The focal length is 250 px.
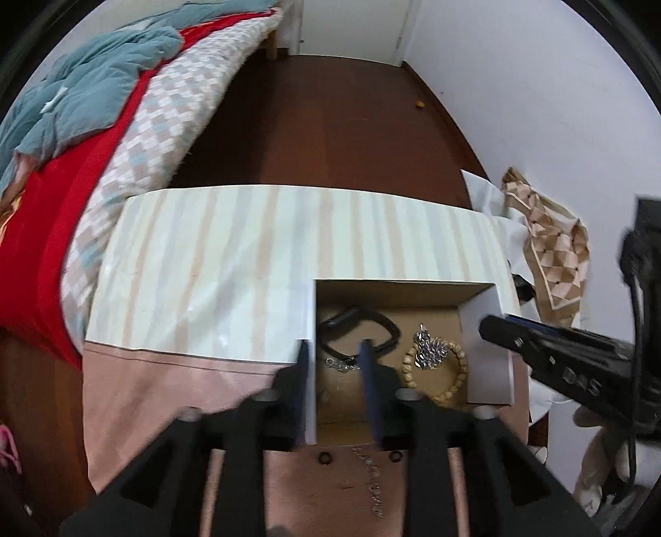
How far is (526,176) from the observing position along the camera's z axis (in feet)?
2.35

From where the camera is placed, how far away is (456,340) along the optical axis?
0.26 meters

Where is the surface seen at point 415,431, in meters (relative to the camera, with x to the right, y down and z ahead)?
(0.025, 0.045, 0.062)

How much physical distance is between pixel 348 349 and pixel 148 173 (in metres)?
0.40

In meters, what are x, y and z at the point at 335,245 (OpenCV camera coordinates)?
(0.003, -0.039, 0.282)

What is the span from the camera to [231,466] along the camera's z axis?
4.9 centimetres

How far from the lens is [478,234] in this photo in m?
0.32

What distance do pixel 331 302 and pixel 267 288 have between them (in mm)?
73

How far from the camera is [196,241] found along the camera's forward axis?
0.26 metres

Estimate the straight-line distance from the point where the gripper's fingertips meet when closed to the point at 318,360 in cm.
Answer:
11.0

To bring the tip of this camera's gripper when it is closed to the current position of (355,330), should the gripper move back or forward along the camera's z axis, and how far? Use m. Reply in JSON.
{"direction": "forward", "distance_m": 0.117}

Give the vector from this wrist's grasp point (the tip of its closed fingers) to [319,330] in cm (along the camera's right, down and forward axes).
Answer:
(-1.1, 0.9, 8.9)

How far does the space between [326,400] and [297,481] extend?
0.09 m

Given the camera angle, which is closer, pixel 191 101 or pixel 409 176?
pixel 191 101

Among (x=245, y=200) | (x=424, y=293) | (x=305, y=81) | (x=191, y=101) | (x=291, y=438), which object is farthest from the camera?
(x=305, y=81)

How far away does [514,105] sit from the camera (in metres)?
0.65

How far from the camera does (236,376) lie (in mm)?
217

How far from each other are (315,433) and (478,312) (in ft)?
0.65

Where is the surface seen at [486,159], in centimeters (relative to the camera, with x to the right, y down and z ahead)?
(73.6, -57.4, 94.2)

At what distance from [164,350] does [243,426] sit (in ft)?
0.68

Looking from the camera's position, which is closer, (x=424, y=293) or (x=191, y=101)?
(x=424, y=293)

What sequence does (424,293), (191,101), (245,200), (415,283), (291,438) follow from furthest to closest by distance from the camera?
1. (191,101)
2. (245,200)
3. (424,293)
4. (415,283)
5. (291,438)

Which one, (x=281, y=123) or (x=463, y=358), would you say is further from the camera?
(x=281, y=123)

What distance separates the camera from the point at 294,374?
0.316 feet

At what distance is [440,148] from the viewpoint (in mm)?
1114

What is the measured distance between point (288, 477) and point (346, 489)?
0.06m

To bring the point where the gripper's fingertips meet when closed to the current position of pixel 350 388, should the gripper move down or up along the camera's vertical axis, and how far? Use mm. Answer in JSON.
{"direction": "down", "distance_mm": 68}
